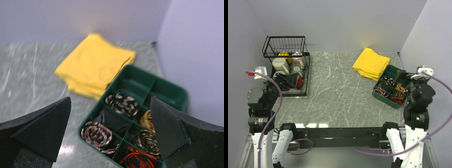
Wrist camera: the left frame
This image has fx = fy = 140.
<question>Tell me how wide the rolled fabric @ (122, 103) is. (Unit: cm)</question>
<answer>6.4</answer>
<question>Tell me how long the rolled fabric @ (122, 103) is, end to end. (Unit: cm)</question>
<answer>10.8</answer>
